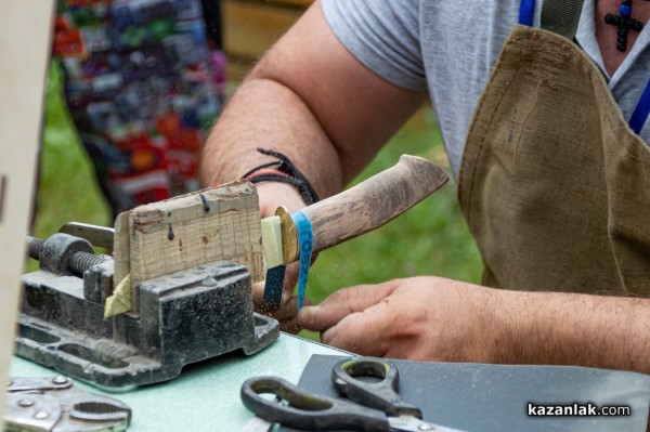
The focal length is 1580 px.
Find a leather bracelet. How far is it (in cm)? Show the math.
Position in the image: (283, 175)
Endpoints: (260, 165), (317, 195)
Size in pixels = √((317 − 260)² + (195 − 165)²) = 64 px
True size ≈ 5.5 cm
Distance = focal length × true size / size in pixels = 1580 × 5.5 / 64 = 135.8 cm
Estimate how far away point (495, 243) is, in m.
1.45
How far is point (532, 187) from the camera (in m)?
1.37
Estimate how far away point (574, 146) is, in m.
1.33
